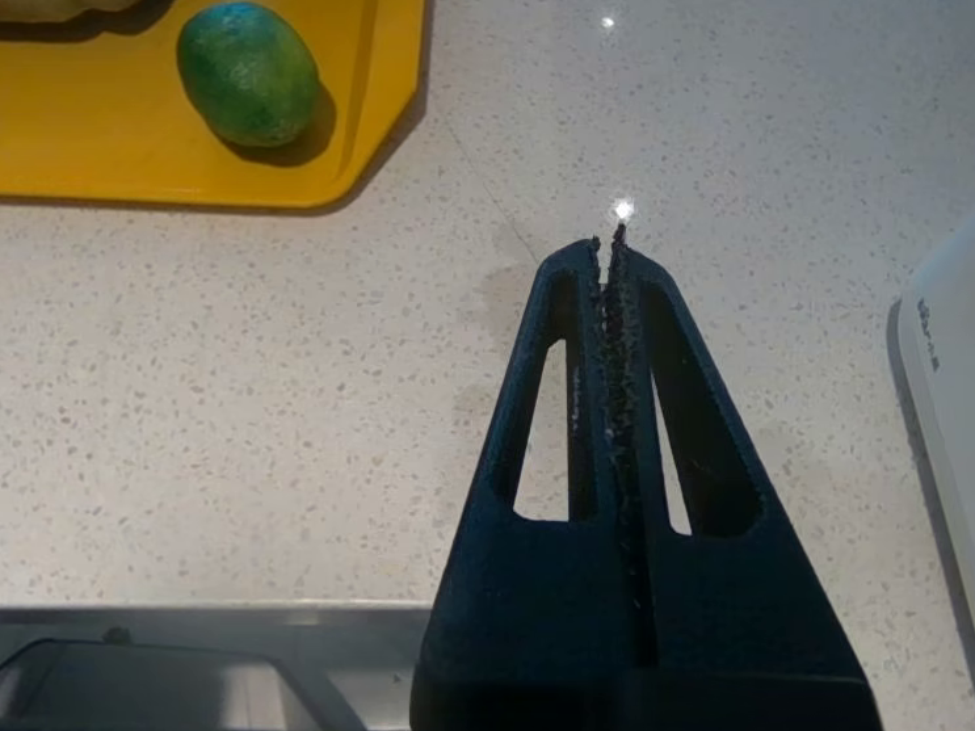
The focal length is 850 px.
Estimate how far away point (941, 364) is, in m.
0.34
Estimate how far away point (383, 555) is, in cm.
33.4
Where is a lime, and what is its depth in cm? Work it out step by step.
Position in the image: (243, 54)
Edges: (199, 12), (298, 136)
Size in pixels = √((298 − 199)² + (136 − 12)²) = 159 px
Real size ≈ 7.1 cm
Distance from the camera = focal length × real size / size in pixels = 850 × 7.1 / 159 = 38.0 cm
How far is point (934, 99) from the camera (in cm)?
46.8
